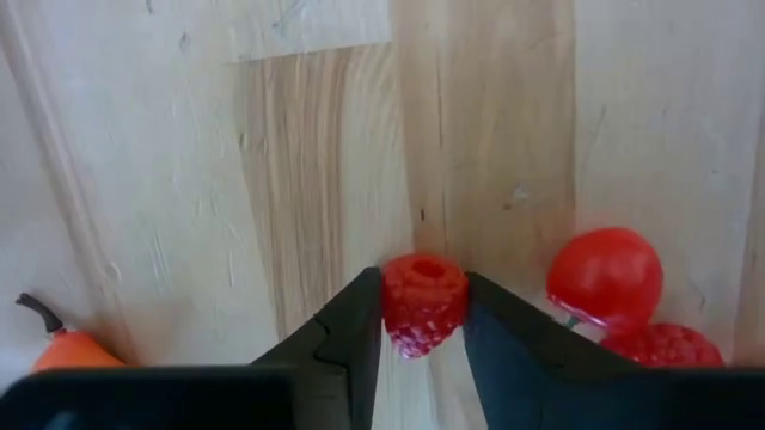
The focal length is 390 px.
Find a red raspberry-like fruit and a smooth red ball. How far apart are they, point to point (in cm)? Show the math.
Red raspberry-like fruit: at (421, 302), depth ≈ 9.3 cm
Smooth red ball: at (604, 275), depth ≈ 8.9 cm
Offset across the image ≈ 4.2 cm
Depth offset = 9.3 - 8.9 = 0.4 cm
Distance = √(offset across the image² + depth offset²) = √(4.2² + 0.4²) = 4.2 cm
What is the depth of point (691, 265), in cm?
10.2
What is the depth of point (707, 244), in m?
0.100
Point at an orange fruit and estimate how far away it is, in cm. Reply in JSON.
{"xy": [72, 350], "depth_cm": 11.2}
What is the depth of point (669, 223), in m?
0.100
